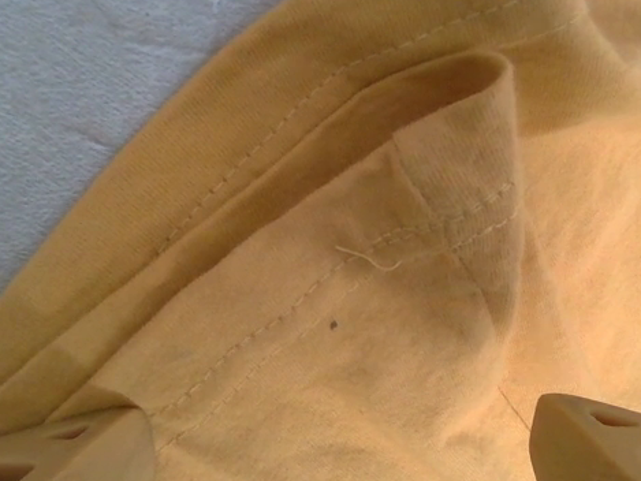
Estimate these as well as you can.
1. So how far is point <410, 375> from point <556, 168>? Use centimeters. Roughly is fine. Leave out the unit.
6
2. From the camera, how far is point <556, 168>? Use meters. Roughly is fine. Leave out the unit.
0.12
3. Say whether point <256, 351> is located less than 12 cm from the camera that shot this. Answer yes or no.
Yes.
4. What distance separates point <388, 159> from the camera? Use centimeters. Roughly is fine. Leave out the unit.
9
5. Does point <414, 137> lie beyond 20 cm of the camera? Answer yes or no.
No.
